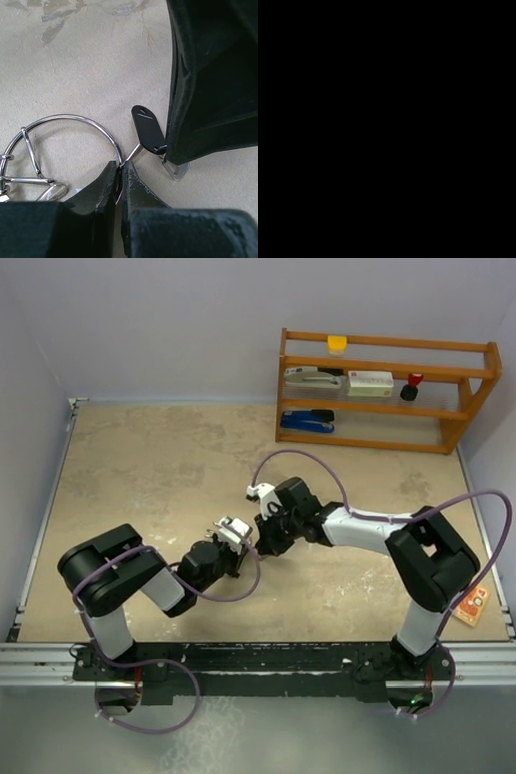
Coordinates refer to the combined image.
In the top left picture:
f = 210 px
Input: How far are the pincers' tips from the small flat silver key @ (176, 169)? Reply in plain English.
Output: Distance from the fingertips to the small flat silver key @ (176, 169): 41 mm.
